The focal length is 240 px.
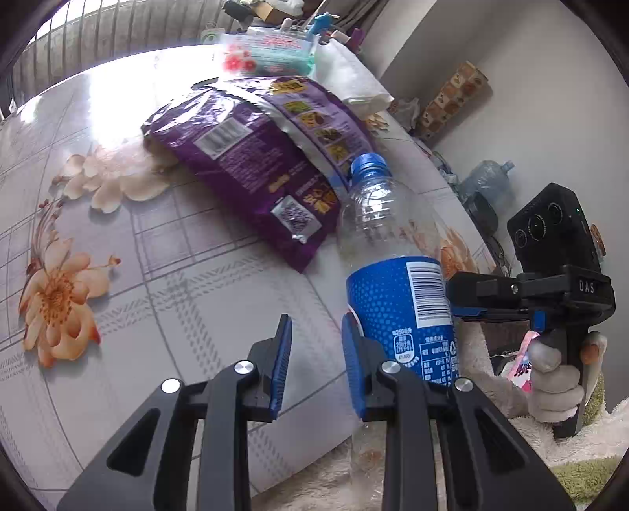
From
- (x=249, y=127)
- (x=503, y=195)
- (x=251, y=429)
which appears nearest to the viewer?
(x=251, y=429)

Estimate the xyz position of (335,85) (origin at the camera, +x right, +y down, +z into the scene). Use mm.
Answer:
(27, -224, 241)

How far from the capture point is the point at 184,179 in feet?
0.548

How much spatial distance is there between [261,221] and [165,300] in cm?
8.2

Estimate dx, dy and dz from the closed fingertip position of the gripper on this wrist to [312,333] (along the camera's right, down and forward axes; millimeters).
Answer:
(-1, 10, 24)

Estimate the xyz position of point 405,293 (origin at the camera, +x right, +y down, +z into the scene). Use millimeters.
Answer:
(52, 16, 130)

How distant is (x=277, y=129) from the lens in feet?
0.555

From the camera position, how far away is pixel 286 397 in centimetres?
13.0

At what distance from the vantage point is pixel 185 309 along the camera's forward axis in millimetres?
131

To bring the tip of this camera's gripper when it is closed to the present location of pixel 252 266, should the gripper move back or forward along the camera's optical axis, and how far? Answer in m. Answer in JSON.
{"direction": "forward", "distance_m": 0.029}

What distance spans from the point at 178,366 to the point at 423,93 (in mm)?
1888

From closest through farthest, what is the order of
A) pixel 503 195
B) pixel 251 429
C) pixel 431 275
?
pixel 251 429, pixel 431 275, pixel 503 195

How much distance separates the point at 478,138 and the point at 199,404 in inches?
74.24

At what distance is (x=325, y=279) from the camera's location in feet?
0.579

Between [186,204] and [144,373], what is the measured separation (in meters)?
0.121

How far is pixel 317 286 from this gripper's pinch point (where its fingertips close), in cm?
4.5

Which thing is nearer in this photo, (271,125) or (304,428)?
(304,428)

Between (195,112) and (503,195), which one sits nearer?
(195,112)

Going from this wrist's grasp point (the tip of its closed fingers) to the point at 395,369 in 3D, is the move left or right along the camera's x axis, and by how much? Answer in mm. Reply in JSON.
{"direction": "right", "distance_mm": 30}

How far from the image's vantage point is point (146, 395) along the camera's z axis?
9.9cm

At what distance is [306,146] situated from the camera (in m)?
0.178

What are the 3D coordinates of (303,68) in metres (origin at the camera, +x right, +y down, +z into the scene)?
(-0.015, -0.259, 0.242)

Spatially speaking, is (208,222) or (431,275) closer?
(431,275)

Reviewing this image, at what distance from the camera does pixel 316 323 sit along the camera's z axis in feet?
0.518

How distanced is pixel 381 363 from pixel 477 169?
162.8 centimetres

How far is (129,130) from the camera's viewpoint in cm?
16.3
